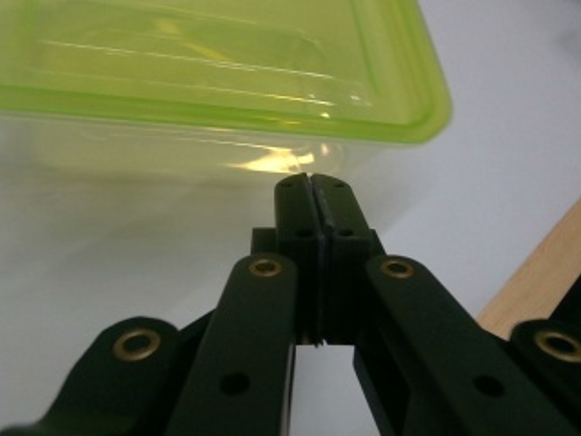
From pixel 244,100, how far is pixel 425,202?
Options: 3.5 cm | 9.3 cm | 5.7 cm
9.3 cm

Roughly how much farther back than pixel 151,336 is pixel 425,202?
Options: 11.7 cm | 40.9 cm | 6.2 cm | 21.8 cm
11.7 cm

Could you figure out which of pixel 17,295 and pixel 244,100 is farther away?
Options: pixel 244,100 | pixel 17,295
pixel 244,100

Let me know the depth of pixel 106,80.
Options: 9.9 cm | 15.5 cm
15.5 cm

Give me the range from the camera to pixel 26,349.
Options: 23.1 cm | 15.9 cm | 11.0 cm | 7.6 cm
11.0 cm

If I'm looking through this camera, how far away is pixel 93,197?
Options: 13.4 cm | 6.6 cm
13.4 cm

